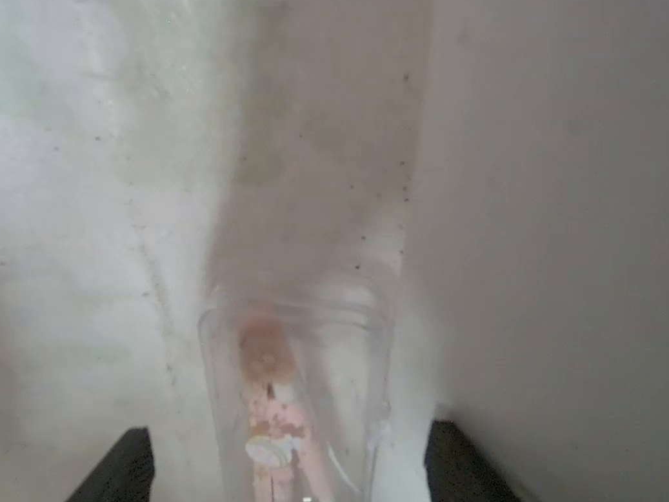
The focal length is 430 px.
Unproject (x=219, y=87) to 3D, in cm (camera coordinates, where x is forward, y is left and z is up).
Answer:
(9.1, 2.6, 3.4)

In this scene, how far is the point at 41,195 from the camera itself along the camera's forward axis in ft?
0.33

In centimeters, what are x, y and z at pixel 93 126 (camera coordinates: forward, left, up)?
(9.2, 5.6, 2.7)

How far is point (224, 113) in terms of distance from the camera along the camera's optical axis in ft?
0.31

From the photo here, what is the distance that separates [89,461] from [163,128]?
0.12 metres

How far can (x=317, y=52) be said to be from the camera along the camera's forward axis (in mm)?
90

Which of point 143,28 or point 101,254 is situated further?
point 101,254

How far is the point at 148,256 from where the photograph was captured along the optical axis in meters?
0.11

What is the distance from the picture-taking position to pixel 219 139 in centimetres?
9.8

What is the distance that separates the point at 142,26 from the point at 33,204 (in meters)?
0.05

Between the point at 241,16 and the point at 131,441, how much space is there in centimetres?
8.4

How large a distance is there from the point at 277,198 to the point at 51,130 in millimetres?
55

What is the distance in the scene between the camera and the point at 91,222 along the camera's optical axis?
105 mm

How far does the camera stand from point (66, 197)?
10.1 centimetres

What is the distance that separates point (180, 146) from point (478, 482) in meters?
0.09

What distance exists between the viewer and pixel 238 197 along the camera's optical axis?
0.348 feet

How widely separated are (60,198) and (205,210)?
0.04 meters

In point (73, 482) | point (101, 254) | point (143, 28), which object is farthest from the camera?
point (73, 482)

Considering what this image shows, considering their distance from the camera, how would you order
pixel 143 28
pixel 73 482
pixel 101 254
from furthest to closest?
1. pixel 73 482
2. pixel 101 254
3. pixel 143 28

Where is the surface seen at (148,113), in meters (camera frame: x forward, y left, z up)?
(0.092, 0.043, 0.029)

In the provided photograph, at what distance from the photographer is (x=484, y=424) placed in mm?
102

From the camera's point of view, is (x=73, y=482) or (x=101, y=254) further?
(x=73, y=482)
